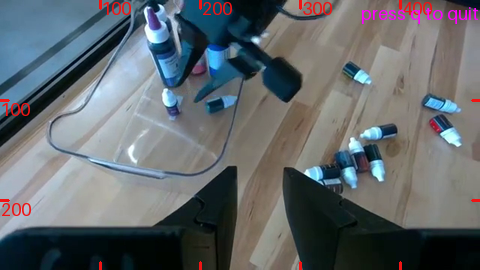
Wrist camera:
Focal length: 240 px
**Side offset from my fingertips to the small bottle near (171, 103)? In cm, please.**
10.7 centimetres left

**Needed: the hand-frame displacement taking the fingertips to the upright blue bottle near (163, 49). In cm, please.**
11.3 centimetres left, 5.6 centimetres up, 23.9 centimetres forward

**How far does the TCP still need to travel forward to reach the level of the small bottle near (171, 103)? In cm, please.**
around 23.1 centimetres

